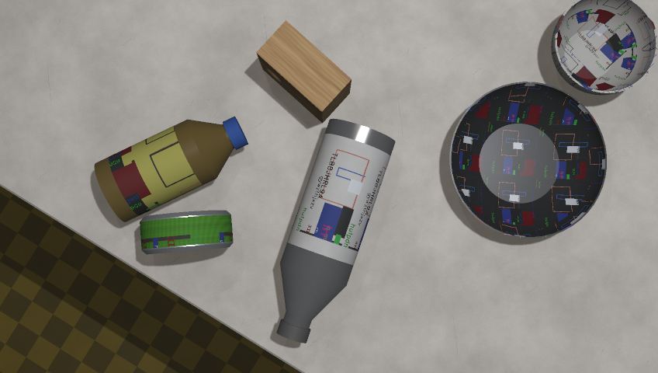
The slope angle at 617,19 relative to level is 59 deg.
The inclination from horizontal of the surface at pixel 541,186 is 0 deg.
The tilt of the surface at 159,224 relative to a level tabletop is 24 deg.
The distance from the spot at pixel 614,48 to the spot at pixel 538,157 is 13.5 centimeters.
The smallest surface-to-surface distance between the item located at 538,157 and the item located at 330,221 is 5.3 centimeters.
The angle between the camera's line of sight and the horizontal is 86 deg.
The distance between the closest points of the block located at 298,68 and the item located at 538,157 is 10.9 centimeters.
